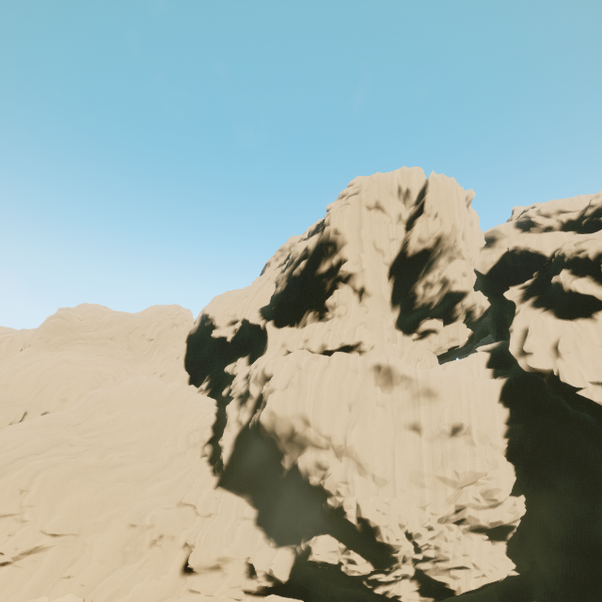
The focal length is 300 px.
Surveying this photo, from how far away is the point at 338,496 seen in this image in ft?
66.6

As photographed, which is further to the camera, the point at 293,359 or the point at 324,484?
the point at 293,359

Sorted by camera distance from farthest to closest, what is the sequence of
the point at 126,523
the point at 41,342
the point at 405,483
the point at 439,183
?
the point at 41,342 → the point at 439,183 → the point at 126,523 → the point at 405,483

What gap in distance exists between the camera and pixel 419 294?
33531 mm

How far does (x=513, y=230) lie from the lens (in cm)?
4366

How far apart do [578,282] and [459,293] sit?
11.0 metres

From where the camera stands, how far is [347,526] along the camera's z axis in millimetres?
19781

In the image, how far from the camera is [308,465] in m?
21.7

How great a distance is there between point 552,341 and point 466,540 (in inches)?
614

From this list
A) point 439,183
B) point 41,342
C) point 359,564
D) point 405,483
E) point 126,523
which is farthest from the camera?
point 41,342

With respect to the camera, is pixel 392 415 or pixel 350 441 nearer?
pixel 350 441

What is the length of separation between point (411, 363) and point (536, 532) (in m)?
15.8

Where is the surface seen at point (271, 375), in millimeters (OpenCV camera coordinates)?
(-2621, 6615, 26625)

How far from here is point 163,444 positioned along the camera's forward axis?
29297 mm

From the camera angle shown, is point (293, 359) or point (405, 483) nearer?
point (405, 483)

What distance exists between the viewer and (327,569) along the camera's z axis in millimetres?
20016

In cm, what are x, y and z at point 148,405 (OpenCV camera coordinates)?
(-1690, 1160, 3328)

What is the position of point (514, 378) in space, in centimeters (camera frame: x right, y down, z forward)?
(1714, 622, 2411)

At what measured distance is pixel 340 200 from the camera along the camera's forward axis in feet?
108

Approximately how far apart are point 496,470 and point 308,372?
1397cm

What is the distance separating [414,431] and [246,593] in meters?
16.5

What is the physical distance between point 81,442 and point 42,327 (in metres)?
23.2

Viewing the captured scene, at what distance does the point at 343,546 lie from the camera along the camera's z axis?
19.7m
